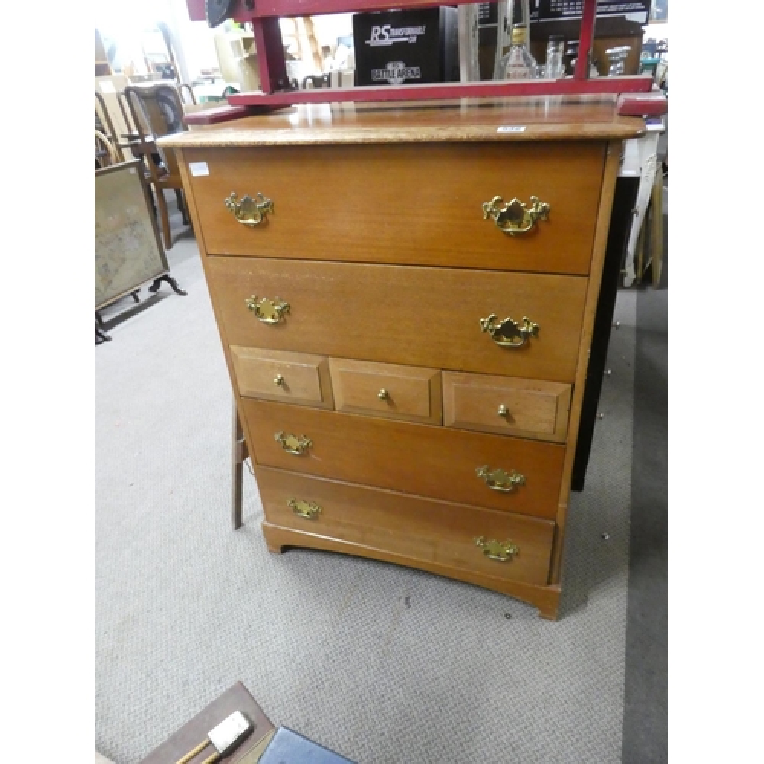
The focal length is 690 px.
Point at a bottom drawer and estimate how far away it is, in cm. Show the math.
Position in the image: (411, 524)
Endpoints: (258, 488), (549, 555)
Span in pixels = √((549 - 258)² + (555 - 488)²) = 299 px
True span ≈ 71.2 cm
Distance from the camera = focal length · true span / span in pixels = 690 · 71.2 / 299 = 164.3 cm
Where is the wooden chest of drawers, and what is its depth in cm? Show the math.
Position in the image: (410, 323)
Endpoints: (378, 107), (451, 575)
Span in pixels = √((451 - 378)² + (575 - 107)²) = 474 px
True span ≈ 91.8 cm
Distance from the camera = focal length · true span / span in pixels = 690 · 91.8 / 474 = 133.6 cm
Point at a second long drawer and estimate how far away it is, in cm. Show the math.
Position in the image: (404, 315)
Endpoints: (214, 297), (578, 330)
Span in pixels = √((578 - 214)² + (330 - 297)²) = 365 px
True span ≈ 70.4 cm
Distance from the camera = focal length · true span / span in pixels = 690 · 70.4 / 365 = 133.1 cm
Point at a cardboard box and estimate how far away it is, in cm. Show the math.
Position in the image: (407, 46)
Endpoints: (355, 51), (457, 42)
Span in pixels = √((457 - 355)² + (51 - 42)²) = 102 px
True span ≈ 25.6 cm
Distance from the camera = focal length · true span / span in pixels = 690 · 25.6 / 102 = 173.2 cm
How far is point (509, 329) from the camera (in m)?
1.271
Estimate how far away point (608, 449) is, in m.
2.200
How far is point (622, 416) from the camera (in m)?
2.355
